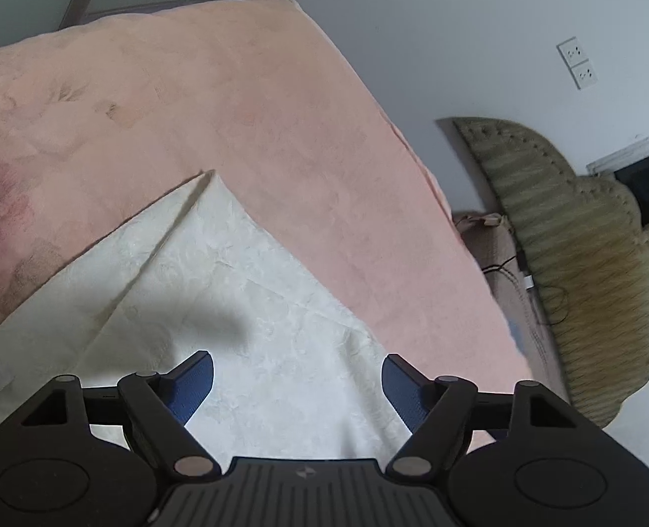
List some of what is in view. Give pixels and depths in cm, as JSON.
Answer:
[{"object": "pink bed cover", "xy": [190, 102], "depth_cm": 21.8}]

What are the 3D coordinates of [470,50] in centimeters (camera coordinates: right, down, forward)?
(53.1, -75.9, 109.6)

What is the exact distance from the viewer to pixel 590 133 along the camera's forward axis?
106.4 centimetres

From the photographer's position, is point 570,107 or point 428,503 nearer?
point 428,503

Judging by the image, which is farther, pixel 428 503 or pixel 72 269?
pixel 72 269

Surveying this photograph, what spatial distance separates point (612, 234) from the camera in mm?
1178

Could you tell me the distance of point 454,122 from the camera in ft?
4.166

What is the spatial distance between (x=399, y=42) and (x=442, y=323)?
1.173 meters

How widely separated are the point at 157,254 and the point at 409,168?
1.281 feet

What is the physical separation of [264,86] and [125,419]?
28.6 centimetres

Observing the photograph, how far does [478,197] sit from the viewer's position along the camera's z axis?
1.391m

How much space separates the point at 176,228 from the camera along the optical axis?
18.1cm

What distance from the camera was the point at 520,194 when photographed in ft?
4.225

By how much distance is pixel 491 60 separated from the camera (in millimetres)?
1091

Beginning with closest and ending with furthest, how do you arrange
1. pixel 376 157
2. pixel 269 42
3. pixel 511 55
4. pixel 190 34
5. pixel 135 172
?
pixel 135 172 → pixel 190 34 → pixel 269 42 → pixel 376 157 → pixel 511 55

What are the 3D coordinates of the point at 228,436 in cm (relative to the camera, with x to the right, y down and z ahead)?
(-4.7, 8.6, 16.6)

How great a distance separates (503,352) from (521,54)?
1073 mm

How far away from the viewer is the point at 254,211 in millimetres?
234
